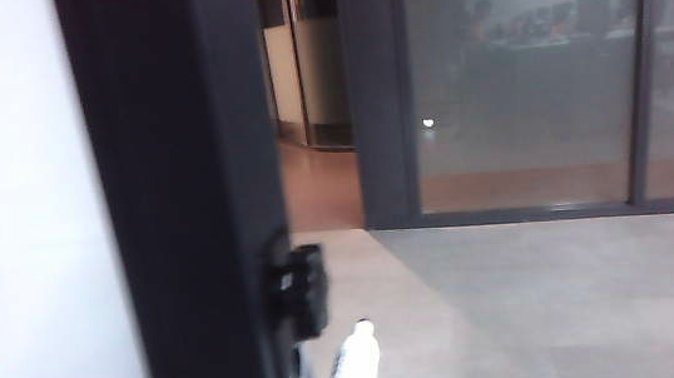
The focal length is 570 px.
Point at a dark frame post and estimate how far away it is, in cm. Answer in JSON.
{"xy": [201, 278], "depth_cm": 12.2}
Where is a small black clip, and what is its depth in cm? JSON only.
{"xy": [296, 288], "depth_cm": 13.1}
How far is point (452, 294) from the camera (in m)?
2.262
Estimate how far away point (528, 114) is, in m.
2.771
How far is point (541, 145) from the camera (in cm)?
281.8
